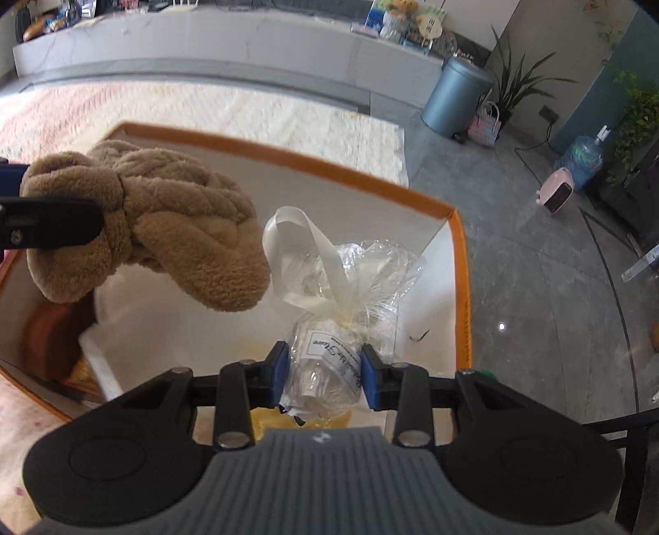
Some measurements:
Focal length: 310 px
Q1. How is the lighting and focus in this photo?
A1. Soft indoor light, slightly blurry

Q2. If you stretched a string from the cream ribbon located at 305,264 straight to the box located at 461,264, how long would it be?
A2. 0.115 m.

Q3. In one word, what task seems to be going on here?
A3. Packing

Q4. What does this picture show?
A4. A black gripper holds a clear wrapped item tied with a white ribbon over an open box with orange edges, while a fuzzy brown braided object hangs beside it.

